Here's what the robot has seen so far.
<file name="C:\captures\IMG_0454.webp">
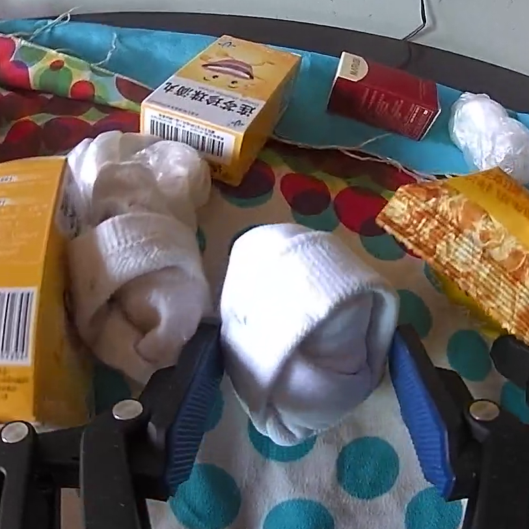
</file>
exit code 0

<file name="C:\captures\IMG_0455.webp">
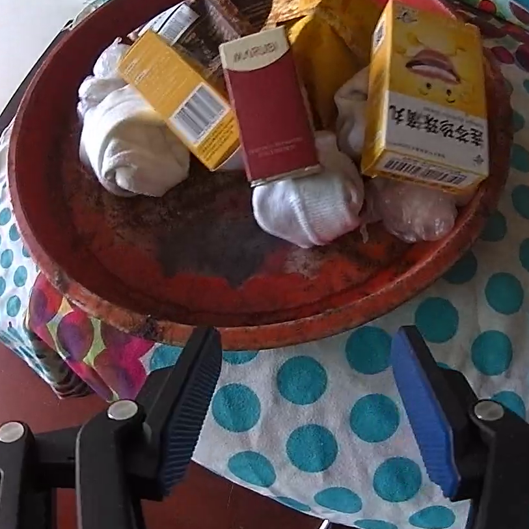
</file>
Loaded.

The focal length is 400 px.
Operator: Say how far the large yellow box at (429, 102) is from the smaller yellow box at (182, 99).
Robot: 11.8 cm.
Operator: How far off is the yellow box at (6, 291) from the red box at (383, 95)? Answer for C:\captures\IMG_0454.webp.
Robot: 20.0 cm.
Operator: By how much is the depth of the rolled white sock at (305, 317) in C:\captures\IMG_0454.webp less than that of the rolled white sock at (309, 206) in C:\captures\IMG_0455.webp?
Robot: 8.6 cm.
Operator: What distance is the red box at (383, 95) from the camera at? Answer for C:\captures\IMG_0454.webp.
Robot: 21.3 cm.
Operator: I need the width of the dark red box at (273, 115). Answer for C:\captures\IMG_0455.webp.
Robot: 2.9 cm.
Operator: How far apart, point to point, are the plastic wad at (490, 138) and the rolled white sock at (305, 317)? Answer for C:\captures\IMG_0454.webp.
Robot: 16.2 cm.
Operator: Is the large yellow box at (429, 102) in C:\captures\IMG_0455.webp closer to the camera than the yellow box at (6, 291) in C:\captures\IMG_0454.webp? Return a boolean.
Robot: False
